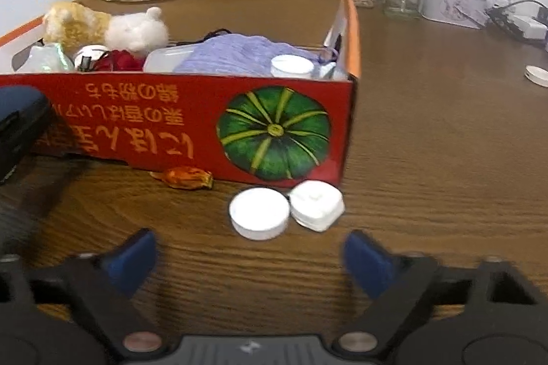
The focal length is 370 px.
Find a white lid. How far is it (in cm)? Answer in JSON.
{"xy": [257, 210], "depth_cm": 18.9}
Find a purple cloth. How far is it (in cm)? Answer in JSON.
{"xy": [236, 54], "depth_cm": 26.3}
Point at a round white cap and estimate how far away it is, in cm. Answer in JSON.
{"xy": [535, 75], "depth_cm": 32.9}
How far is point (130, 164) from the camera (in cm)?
23.0
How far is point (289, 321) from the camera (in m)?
0.15
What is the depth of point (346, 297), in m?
0.15
